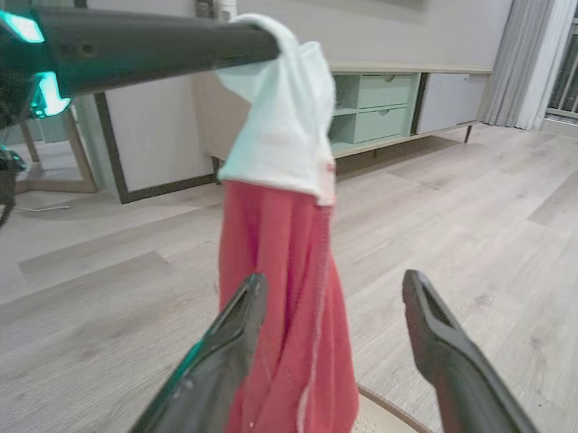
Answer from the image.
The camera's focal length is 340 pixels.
> Range to the surface at [68, 325]? A rough figure will do. Reply in plain English.
By my estimate, the surface at [68, 325] is 0.9 m from the camera.
> Give the depth of the surface at [186, 111] relative to the camera. A rough figure will do. Reply in plain English.
From where the picture was taken, the surface at [186, 111] is about 1.5 m away.
> Given the surface at [507, 150] and the surface at [427, 163], return the one closer to the camera. Reply in plain English.
Of the surface at [507, 150] and the surface at [427, 163], the lower depth value goes to the surface at [427, 163].
> Tell me the distance from the viewpoint to the surface at [427, 98]. A rough figure will do. Reply in plain English.
The distance between the lens and the surface at [427, 98] is 1.9 m.
> Tell me the distance from the viewpoint to the surface at [528, 78]. A rough figure will do. Reply in plain English.
The surface at [528, 78] sits 3.1 m from the camera.
